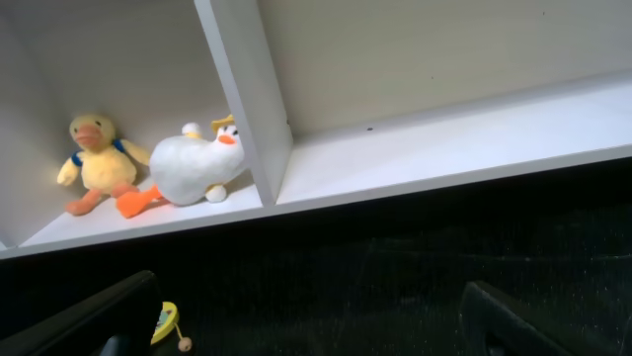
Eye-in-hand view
The approach-axis offset between the TCP and the plush duck near (102, 161) is 0.303 metres.
For the fingers to line up with the plush duck near (102, 161), the hand should shift 0.283 metres left.
